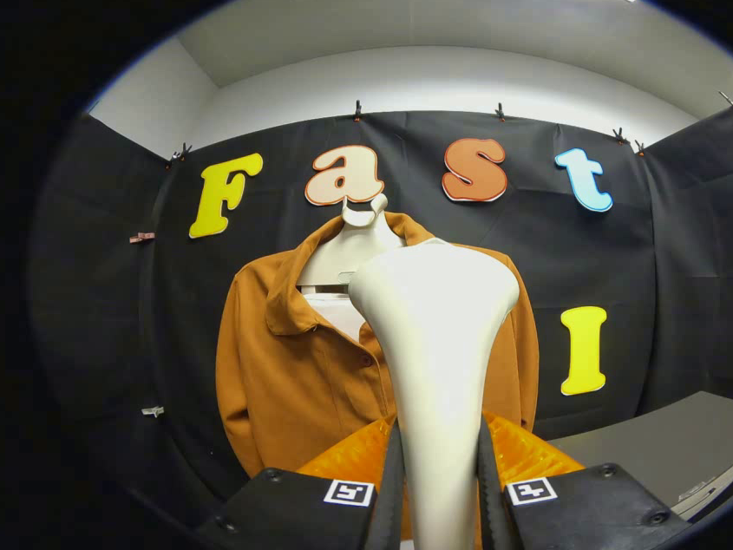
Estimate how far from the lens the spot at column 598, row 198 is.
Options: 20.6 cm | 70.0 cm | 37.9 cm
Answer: 70.0 cm
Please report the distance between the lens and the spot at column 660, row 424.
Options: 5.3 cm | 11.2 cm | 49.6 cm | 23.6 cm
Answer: 23.6 cm
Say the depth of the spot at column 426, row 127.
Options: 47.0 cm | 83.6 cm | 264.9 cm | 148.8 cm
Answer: 83.6 cm
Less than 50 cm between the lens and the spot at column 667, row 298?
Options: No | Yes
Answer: No
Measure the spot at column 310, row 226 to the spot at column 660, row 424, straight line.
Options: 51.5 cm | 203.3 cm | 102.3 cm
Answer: 102.3 cm
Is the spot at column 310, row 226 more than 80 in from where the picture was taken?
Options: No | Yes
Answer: No
